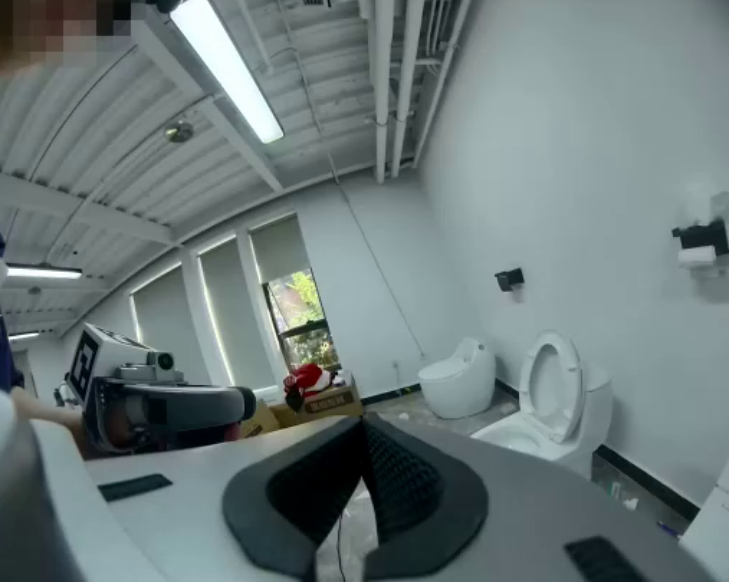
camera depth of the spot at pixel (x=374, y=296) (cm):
243.7
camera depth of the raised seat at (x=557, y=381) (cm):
68.8
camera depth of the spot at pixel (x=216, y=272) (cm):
265.2
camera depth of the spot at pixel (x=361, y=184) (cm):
251.9
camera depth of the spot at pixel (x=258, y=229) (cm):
269.8
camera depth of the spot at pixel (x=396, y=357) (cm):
239.0
